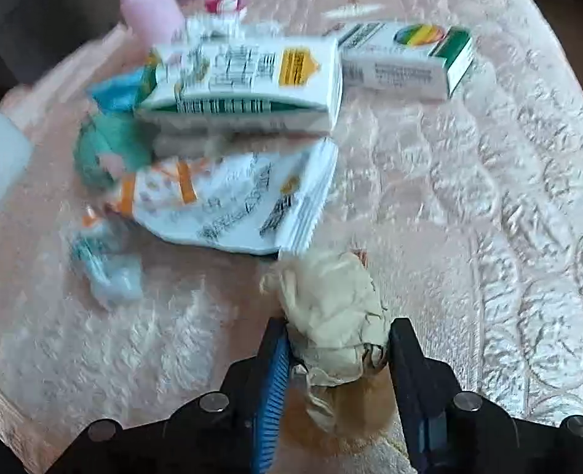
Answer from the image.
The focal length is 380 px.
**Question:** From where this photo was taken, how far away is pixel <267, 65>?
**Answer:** Around 7.6 inches

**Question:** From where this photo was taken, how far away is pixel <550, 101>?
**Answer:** Around 6.8 inches

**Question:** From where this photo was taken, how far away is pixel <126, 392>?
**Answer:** Around 6.3 inches

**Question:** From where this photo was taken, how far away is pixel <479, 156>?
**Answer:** Around 6.6 inches

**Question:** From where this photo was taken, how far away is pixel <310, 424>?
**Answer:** Around 4.9 inches

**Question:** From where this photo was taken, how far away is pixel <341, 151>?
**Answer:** Around 8.1 inches

